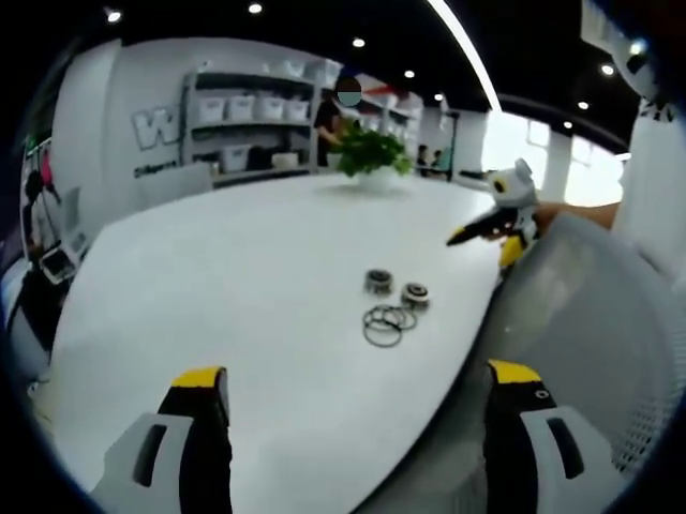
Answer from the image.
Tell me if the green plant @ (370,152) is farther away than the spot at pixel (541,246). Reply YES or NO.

YES

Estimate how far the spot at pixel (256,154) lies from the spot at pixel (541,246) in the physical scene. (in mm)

2565

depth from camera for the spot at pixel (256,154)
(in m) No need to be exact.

2.13

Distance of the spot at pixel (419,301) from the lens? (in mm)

284

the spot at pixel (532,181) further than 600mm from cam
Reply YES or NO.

NO

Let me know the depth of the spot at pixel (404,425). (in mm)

152

